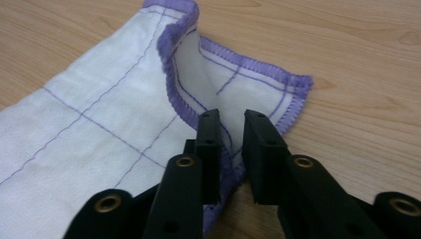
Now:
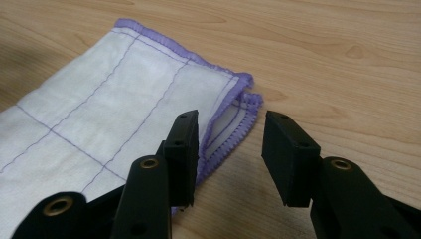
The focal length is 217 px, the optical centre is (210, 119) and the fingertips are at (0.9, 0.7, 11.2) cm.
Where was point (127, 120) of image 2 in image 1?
[164, 106]
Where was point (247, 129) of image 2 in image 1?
[296, 115]
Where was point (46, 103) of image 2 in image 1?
[74, 86]
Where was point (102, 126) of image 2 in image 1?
[137, 111]
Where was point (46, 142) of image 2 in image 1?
[77, 127]
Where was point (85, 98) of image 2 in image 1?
[116, 81]
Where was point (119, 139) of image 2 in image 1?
[157, 125]
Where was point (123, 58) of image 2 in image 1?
[153, 39]
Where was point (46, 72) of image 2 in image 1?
[70, 55]
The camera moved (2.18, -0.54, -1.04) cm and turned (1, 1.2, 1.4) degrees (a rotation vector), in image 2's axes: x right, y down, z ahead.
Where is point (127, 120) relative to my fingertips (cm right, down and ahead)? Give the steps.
Match in image 1: (164, 106)
Lens distortion: small
Corrected for the turn = (164, 106) rotated by (-1, -1.2, -1.4) degrees = (159, 111)
Shift in x = 159 - 127 = 32 px
Pixels from centre = 159 - 210 = -51 px
Depth = (focal length * move right - pixels from centre * move ahead) / shift = (217 * 2.18 - (-51) * (-1.04)) / 32 = (473.06 - 53.04) / 32 = 420.02 / 32 = 13.1 cm
Right of the camera = (x - centre x) * depth / focal length = (127 - 210) * 13.1 / 217 = -5.0 cm
Down from the camera = (y - centre y) * depth / focal length = (120 - 119) * 13.1 / 217 = 0.1 cm
From the fingertips = (right, down, depth) - fingertips = (-5.0, 0.1, 13.1) - (0.9, 0.7, 11.2) = (-5.9, -0.6, 1.9) cm
Would the fingertips close on that exact spot? no
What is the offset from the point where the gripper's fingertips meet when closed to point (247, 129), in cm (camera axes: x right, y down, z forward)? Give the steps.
Match in image 1: (296, 115)
Lens distortion: small
Corrected for the turn = (296, 115) rotated by (-1, -1.2, -1.4) degrees = (291, 117)
Shift in x = 291 - 247 = 44 px
Pixels from centre = 291 - 210 = 81 px
Depth = (focal length * move right - pixels from centre * move ahead) / shift = (217 * 2.18 - 81 * (-1.04)) / 44 = (473.06 - (-84.24)) / 44 = 557.3 / 44 = 12.7 cm
Right of the camera = (x - centre x) * depth / focal length = (247 - 210) * 12.7 / 217 = 2.2 cm
Down from the camera = (y - centre y) * depth / focal length = (129 - 119) * 12.7 / 217 = 0.6 cm
From the fingertips = (right, down, depth) - fingertips = (2.2, 0.6, 12.7) - (0.9, 0.7, 11.2) = (1.3, -0.1, 1.5) cm
Would the fingertips close on that exact spot? maybe
